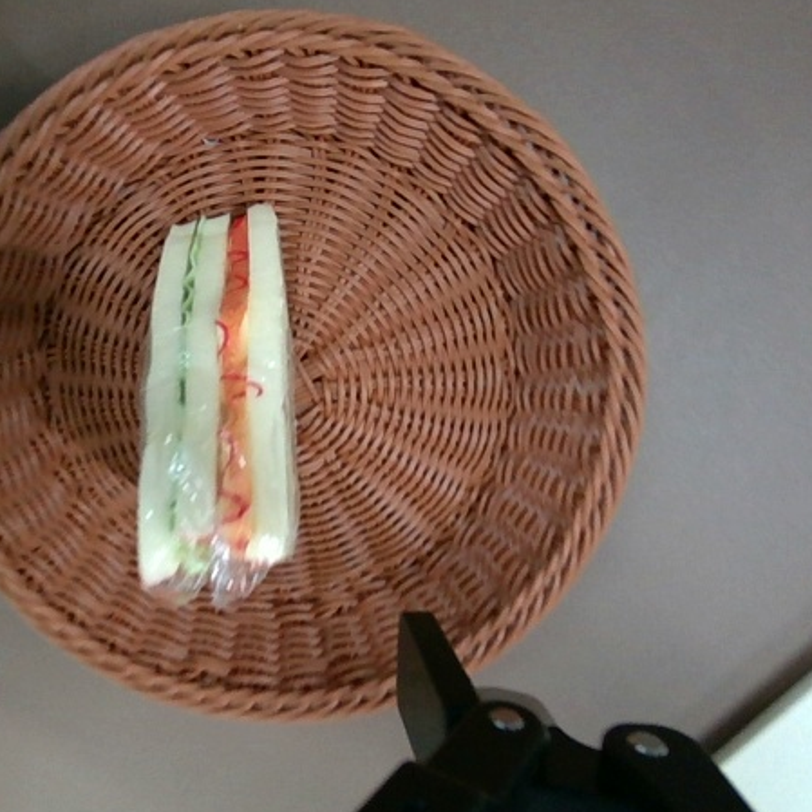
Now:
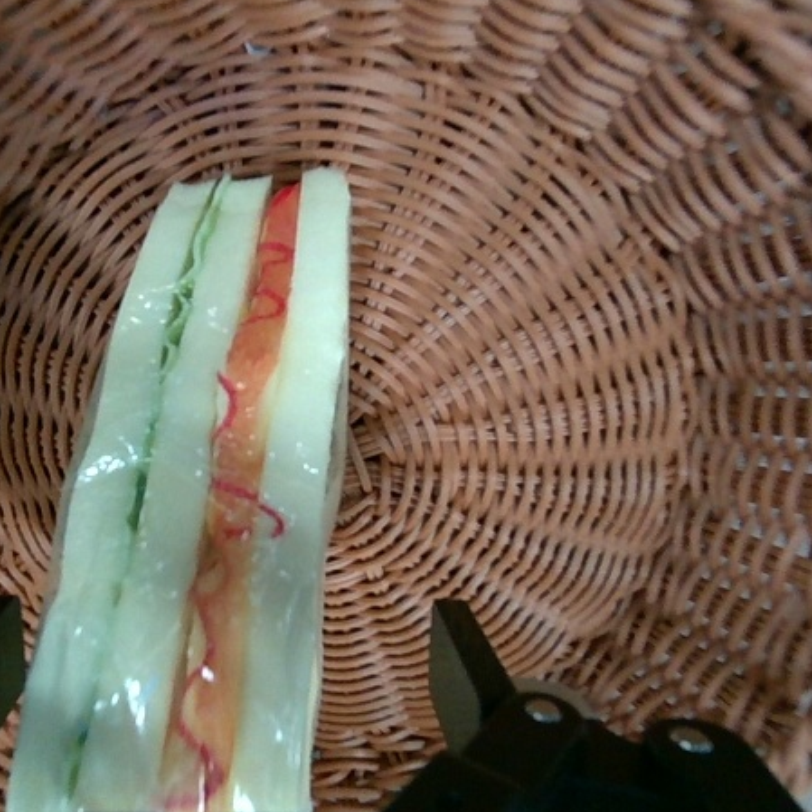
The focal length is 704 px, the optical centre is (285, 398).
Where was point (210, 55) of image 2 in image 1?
[183, 148]
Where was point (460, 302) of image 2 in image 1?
[353, 273]
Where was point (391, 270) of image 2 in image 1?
[309, 259]
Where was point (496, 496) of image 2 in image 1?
[397, 392]
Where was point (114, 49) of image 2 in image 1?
[127, 153]
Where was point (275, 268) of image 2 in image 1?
[239, 263]
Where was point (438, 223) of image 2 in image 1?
[332, 227]
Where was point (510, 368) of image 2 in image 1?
[391, 309]
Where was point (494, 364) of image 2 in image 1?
[380, 307]
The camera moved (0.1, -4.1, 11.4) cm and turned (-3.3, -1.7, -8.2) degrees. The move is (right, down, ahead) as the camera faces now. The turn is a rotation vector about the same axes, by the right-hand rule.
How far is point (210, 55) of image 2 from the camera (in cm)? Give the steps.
In image 1: (183, 148)
Lens distortion: small
With the camera's turn undone = (183, 148) rotated by (3.3, 1.7, 8.2) degrees = (242, 91)
Disparity in y = 91 - 55 = 36 px
Pixels from centre = 91 - 398 = -307 px
Depth = (focal length * move down - pixels from centre * move ahead) / disparity = (704 * (-4.1) - (-307) * 11.4) / 36 = (-2886.4 - (-3499.8)) / 36 = 613.4 / 36 = 17.0 cm
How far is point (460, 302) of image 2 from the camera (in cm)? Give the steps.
In image 1: (353, 273)
Lens distortion: small
With the camera's turn undone = (353, 273) rotated by (3.3, 1.7, 8.2) degrees = (395, 243)
Disparity in x = 395 - 460 = -65 px
Pixels from centre = 395 - 285 = 110 px
Depth = (focal length * move right - pixels from centre * move ahead) / disparity = (704 * 0.1 - 110 * 11.4) / (-65) = (70.4 - 1254) / (-65) = -1183.6 / (-65) = 18.2 cm
